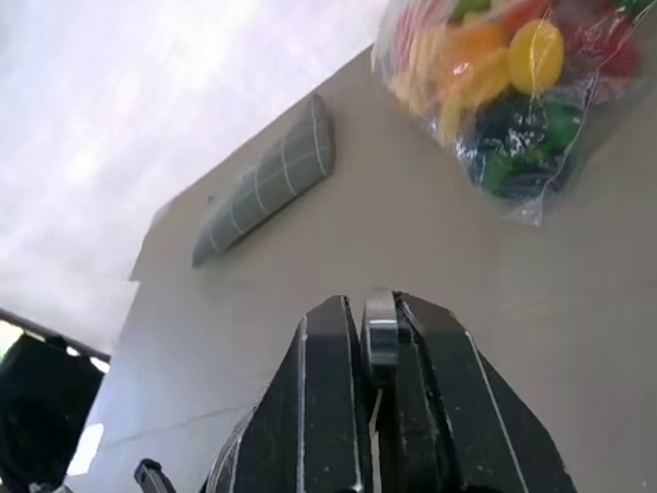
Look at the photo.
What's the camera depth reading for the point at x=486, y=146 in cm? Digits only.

32.0

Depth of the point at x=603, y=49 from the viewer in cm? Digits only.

29.3

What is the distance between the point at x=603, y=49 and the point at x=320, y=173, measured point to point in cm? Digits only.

28.3

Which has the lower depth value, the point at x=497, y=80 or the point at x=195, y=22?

point at x=497, y=80

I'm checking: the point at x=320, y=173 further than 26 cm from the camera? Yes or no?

yes

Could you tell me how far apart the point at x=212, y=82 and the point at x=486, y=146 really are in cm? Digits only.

74.4

